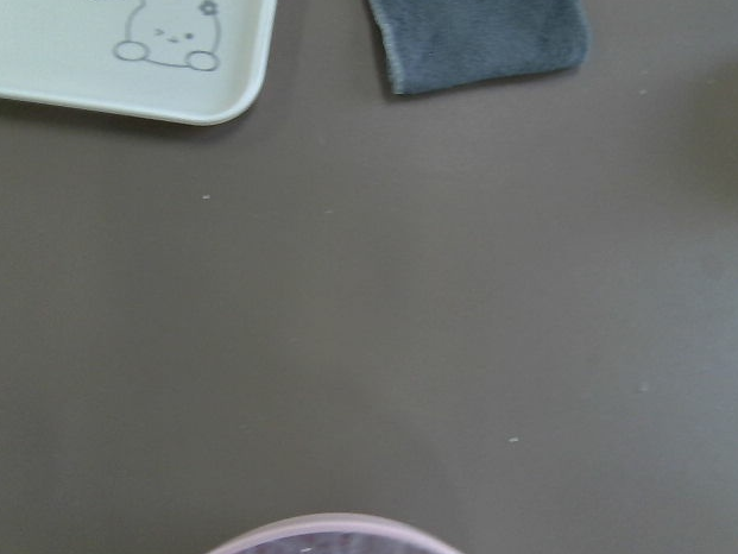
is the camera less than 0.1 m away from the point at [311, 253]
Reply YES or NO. NO
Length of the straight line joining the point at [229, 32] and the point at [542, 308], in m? 0.246 m
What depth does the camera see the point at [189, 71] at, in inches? 12.7 in
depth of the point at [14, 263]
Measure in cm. 30.5 cm
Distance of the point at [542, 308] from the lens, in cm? 32.6 cm
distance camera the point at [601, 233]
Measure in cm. 33.3 cm
